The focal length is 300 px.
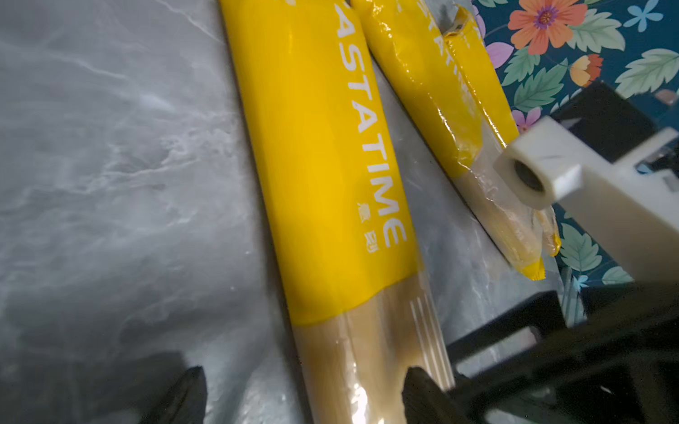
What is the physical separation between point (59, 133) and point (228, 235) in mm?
58

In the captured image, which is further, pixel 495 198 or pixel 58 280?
pixel 495 198

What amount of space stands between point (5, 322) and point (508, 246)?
13.08 inches

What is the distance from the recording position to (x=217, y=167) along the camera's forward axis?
0.374ft

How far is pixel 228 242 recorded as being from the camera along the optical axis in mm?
111

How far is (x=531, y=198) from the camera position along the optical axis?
165 mm

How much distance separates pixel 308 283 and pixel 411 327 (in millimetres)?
56

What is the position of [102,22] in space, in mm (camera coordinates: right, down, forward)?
(-79, -59, 93)

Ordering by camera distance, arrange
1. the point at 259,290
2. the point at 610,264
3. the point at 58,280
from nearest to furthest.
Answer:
1. the point at 58,280
2. the point at 259,290
3. the point at 610,264

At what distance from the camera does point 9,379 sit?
63mm

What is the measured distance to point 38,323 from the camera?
0.069 metres

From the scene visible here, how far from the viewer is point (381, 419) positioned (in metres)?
0.118

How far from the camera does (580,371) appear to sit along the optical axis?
10.1 cm

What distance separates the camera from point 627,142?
5.20 inches

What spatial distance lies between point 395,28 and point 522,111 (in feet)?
1.350

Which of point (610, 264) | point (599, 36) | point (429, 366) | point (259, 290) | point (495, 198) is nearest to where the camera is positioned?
point (259, 290)

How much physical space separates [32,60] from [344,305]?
12.3 centimetres

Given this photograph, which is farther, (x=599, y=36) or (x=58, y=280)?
(x=599, y=36)

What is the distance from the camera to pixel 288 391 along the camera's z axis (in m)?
0.117

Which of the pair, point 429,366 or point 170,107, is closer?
point 170,107

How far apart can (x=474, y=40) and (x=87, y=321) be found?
367mm

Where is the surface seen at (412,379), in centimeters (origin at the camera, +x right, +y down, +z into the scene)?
(2.1, 4.6, 9.2)

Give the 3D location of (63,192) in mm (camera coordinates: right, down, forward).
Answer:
(-78, -5, 77)
